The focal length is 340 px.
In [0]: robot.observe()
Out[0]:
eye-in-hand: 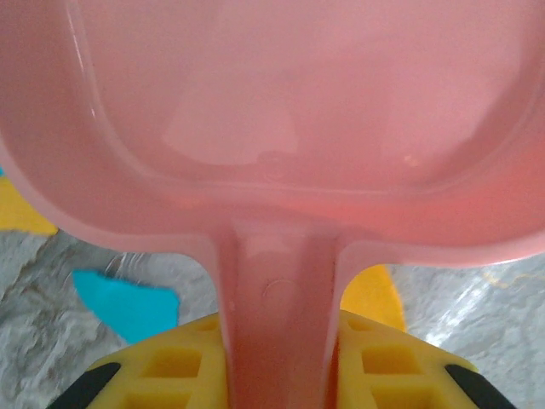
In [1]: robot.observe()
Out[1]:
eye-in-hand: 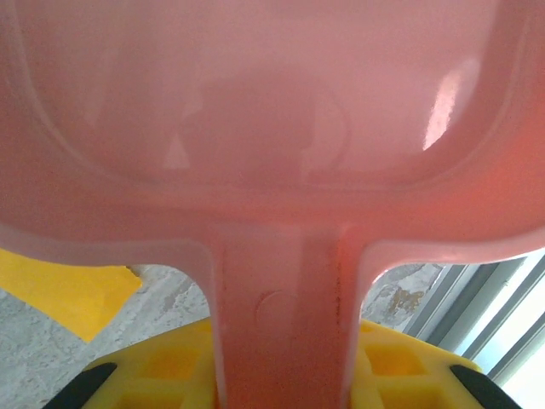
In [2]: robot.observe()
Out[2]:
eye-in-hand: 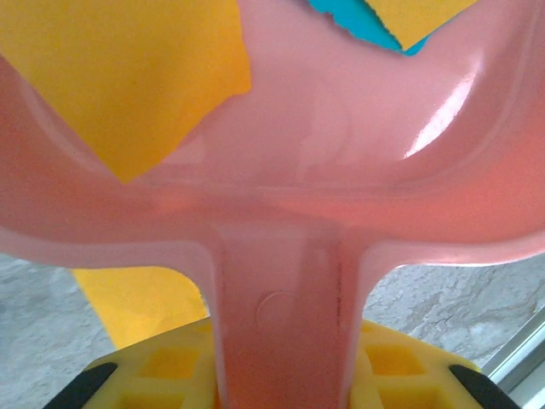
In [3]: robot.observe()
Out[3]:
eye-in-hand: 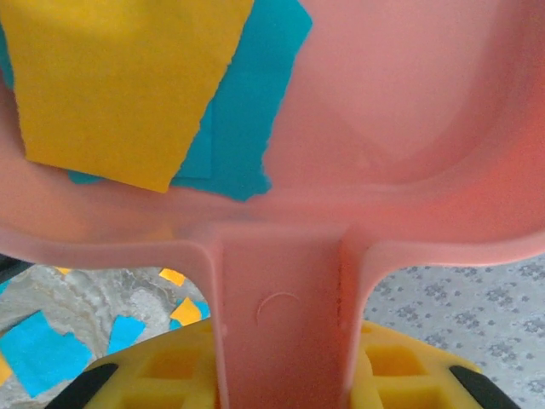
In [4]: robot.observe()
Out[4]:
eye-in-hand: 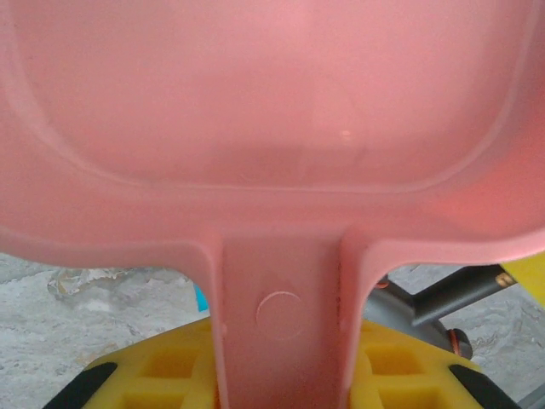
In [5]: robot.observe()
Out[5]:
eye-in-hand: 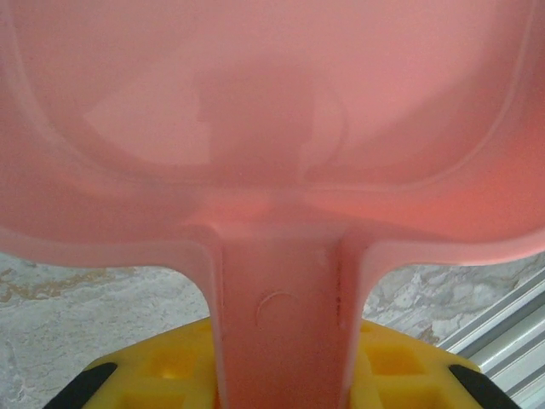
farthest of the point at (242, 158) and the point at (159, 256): point at (242, 158)
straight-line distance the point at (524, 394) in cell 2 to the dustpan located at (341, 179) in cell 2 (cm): 21
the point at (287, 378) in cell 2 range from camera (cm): 6
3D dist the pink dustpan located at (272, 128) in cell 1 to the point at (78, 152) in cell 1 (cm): 5
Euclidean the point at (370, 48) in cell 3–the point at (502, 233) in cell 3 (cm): 5
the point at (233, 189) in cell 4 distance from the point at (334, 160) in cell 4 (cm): 3
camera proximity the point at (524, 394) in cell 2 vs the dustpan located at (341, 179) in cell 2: dustpan located at (341, 179) in cell 2
